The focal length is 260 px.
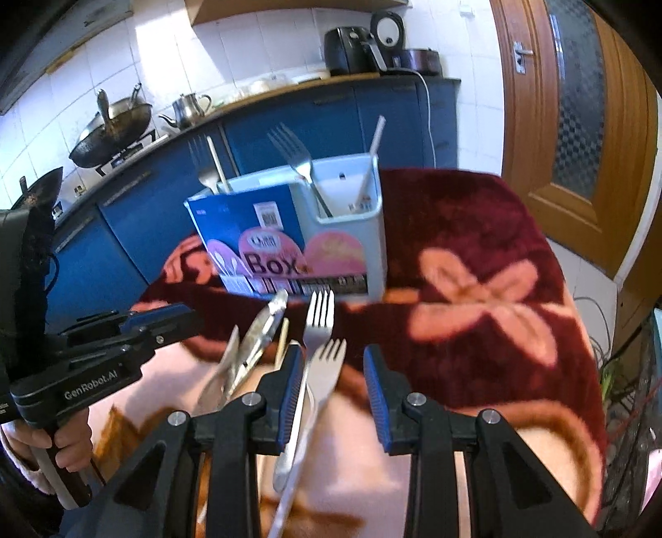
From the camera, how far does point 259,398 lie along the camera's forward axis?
7.9 centimetres

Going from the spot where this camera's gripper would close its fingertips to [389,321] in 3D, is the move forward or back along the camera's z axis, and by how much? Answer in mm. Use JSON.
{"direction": "forward", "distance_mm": 80}

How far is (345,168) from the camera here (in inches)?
8.45

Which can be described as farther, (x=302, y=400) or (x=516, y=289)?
(x=516, y=289)

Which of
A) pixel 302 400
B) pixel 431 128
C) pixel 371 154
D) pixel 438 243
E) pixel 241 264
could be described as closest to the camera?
pixel 302 400

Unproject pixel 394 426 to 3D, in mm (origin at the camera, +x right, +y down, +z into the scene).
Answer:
(20, 44, 70)

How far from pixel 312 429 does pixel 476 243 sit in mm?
255

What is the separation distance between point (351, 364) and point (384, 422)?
4.55 inches

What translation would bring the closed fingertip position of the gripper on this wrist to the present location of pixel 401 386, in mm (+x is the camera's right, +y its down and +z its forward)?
(25, 1, -41)

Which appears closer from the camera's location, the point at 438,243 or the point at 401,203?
the point at 438,243

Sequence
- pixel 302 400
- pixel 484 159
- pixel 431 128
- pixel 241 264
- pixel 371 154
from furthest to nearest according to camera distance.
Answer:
pixel 484 159 > pixel 431 128 > pixel 241 264 > pixel 371 154 > pixel 302 400

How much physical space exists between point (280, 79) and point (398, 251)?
39.06 inches

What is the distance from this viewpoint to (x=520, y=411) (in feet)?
0.415

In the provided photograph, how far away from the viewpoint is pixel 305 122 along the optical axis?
64.9 centimetres

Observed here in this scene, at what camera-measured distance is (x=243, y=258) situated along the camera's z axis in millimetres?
226

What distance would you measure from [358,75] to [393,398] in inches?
37.49

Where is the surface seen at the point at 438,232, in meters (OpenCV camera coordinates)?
(0.128, -0.066, 0.282)

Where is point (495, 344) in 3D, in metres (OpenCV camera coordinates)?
(0.132, 0.046, 0.169)

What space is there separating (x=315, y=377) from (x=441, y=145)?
1364 millimetres

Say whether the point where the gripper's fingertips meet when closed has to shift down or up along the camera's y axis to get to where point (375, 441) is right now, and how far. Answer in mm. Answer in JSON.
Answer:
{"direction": "down", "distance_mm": 66}

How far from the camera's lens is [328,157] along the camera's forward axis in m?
0.764

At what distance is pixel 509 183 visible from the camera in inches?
41.65

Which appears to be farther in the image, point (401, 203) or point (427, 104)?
point (427, 104)

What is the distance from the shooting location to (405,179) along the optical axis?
1.308 feet

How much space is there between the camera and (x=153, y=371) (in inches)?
8.58

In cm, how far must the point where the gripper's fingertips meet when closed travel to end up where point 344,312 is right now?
10.0
